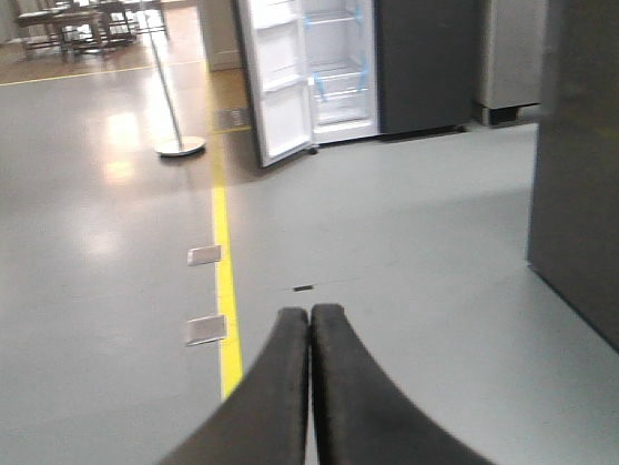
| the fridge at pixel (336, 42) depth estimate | 310 centimeters. |
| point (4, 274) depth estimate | 204 centimeters. |
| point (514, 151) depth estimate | 259 centimeters. |
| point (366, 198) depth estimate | 230 centimeters. |
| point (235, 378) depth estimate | 144 centimeters. |
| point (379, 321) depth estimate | 158 centimeters. |
